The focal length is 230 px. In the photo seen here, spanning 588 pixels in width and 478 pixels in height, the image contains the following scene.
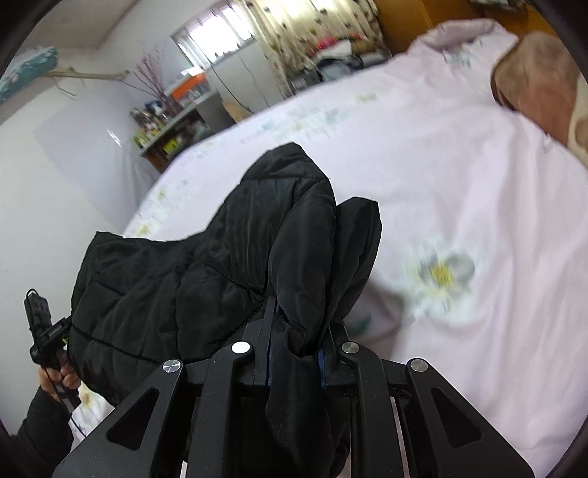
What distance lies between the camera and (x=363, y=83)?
0.655m

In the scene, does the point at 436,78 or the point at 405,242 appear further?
the point at 436,78

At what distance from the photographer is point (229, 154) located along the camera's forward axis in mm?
731

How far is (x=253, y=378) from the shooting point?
0.215 ft

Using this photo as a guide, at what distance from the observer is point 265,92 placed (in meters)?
1.592

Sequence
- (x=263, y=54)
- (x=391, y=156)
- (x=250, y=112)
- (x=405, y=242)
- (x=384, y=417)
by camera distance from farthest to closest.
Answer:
(x=250, y=112) > (x=263, y=54) > (x=391, y=156) > (x=405, y=242) > (x=384, y=417)

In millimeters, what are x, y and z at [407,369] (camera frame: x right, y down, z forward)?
(39, 41, 62)

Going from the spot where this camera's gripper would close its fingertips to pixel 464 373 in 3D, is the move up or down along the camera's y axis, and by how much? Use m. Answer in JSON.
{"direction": "down", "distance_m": 0.076}

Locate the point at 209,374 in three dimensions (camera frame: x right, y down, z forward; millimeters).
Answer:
(-27, 41, 62)

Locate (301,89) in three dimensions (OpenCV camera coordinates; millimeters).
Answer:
(70, -1094, 1309)

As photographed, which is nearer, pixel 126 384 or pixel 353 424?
pixel 353 424

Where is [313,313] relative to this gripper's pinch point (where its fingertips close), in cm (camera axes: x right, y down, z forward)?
(0.7, -1.0, -4.2)

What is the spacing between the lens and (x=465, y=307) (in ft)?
0.560

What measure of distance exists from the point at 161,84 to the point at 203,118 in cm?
68.7

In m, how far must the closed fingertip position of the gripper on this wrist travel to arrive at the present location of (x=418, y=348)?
0.144

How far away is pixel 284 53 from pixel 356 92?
3.743ft

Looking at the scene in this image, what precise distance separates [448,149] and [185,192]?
75.8 centimetres

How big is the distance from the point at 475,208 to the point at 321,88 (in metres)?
0.913

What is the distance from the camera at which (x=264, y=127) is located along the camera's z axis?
767 millimetres

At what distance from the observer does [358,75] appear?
29.15 inches

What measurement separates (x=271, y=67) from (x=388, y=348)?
6.132 feet

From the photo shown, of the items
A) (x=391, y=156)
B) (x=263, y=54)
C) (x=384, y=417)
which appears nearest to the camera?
(x=384, y=417)

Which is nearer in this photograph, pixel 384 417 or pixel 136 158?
pixel 384 417

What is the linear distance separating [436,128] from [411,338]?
386 millimetres

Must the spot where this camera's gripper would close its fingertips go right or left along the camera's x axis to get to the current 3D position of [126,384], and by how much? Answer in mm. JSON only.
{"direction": "left", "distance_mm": 137}

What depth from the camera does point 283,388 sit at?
0.064m

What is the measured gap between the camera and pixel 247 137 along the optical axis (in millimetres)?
774
